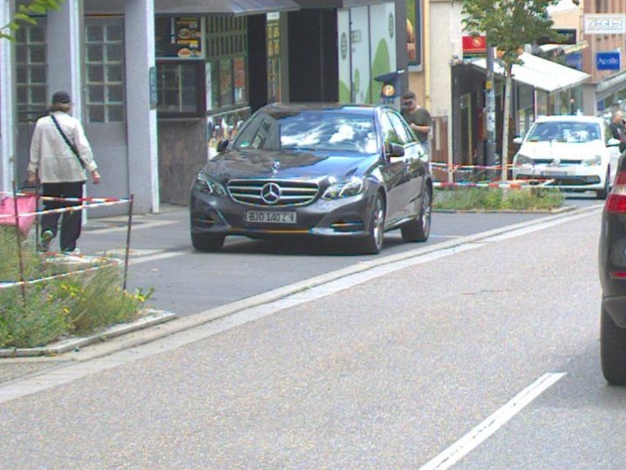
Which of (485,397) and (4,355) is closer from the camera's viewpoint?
(485,397)

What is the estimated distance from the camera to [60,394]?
51.7ft

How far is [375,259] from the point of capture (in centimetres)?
2840

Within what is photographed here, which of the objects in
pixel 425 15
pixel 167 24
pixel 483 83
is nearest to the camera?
pixel 167 24

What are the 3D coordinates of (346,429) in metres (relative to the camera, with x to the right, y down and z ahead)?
(0.15, 0.89, 13.66)

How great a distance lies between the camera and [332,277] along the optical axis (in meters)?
25.6

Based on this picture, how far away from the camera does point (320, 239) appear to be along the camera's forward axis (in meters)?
28.4

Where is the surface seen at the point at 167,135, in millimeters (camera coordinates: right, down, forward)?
(-1802, -1238, 37060)

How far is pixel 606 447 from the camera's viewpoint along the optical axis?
41.7ft

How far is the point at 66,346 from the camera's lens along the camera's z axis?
1787 cm

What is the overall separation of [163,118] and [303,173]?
8984mm

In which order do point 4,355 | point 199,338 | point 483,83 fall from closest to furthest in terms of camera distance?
point 4,355, point 199,338, point 483,83

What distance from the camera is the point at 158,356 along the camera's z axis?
1819 cm

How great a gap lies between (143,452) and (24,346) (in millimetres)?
4862

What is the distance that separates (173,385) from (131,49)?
70.3 ft

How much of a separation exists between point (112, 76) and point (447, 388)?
1905 cm

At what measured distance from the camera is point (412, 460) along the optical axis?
12.5 meters

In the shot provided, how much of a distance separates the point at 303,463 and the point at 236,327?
7.82 meters

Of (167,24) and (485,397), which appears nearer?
(485,397)

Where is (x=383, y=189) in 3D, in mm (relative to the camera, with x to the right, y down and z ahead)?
(675, -435, 28361)

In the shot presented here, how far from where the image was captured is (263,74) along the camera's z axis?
136ft

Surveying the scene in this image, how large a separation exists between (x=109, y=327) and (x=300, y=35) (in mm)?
25008
